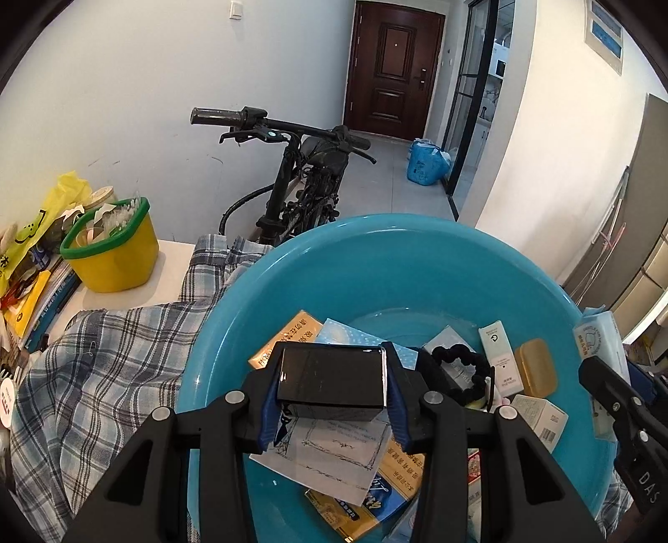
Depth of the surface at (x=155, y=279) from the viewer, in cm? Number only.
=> 28.0
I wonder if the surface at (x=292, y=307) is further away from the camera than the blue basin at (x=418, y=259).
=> Nope
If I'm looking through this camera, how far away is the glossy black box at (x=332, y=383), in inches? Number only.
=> 3.6
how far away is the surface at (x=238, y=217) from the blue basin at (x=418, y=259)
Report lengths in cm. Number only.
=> 121.5
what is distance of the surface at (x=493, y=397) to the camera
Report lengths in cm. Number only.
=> 17.2
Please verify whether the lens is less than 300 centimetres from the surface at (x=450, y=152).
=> Yep
